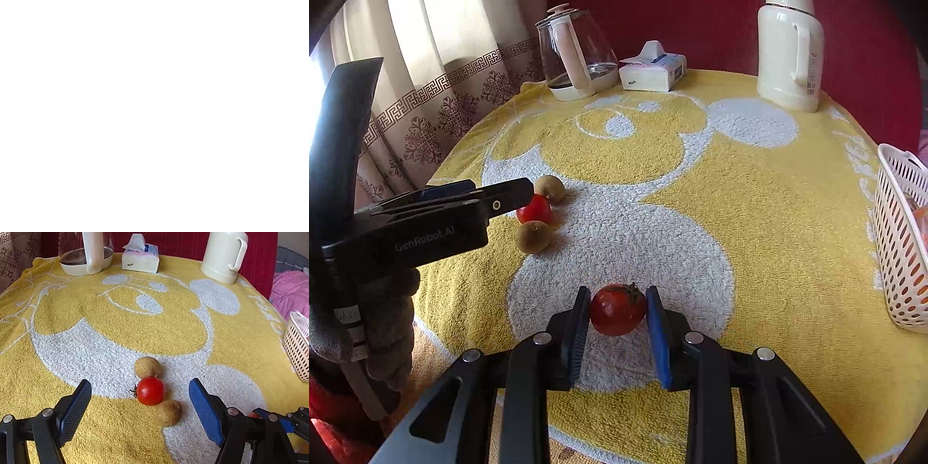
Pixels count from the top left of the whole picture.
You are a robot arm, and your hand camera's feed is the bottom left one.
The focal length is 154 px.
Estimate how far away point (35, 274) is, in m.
0.31
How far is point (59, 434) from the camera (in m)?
0.06
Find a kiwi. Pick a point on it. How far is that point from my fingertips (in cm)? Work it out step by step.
Where the fingertips would meet: at (139, 379), depth ≈ 13.1 cm
Kiwi: at (148, 367), depth ≈ 15.4 cm
Ahead = object depth − fingertip depth = 15.4 − 13.1 = 2.3 cm
Right of the fingertips ≈ 0.8 cm
Down from the fingertips ≈ -0.7 cm
Straight-line distance = √(ahead² + right² + down²) = √(2.3² + 0.8² + (-0.7)²) = 2.5 cm
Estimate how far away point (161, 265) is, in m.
0.41
